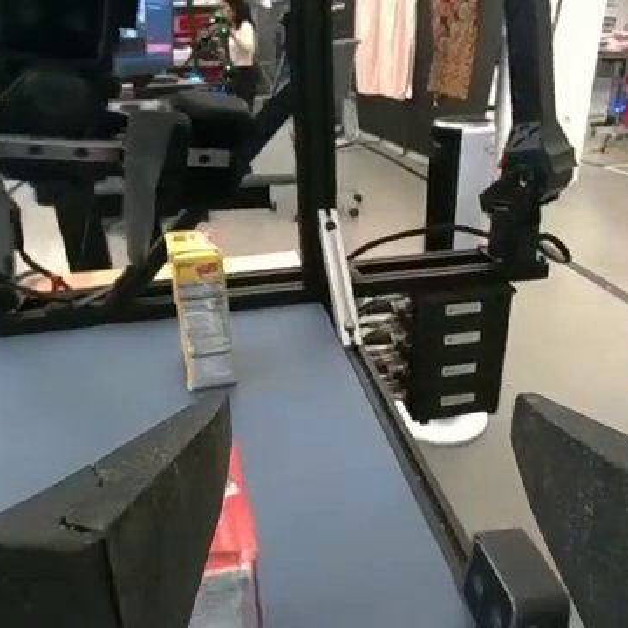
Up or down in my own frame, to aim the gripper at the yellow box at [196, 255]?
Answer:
Down.
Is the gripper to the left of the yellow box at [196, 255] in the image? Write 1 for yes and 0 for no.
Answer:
0
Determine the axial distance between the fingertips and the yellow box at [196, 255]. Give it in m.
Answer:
0.329 m.
